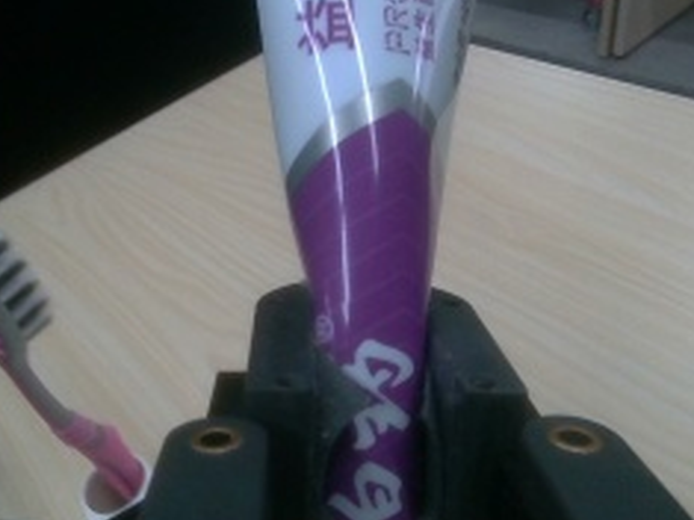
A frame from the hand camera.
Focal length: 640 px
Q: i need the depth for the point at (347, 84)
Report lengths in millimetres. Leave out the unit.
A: 84
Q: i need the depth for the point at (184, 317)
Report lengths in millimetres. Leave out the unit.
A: 376
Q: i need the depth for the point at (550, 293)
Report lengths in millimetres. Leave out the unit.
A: 350
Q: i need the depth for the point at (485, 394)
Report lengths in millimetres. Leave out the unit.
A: 74
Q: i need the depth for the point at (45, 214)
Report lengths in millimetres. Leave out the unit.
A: 481
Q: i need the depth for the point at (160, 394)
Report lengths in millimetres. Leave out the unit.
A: 336
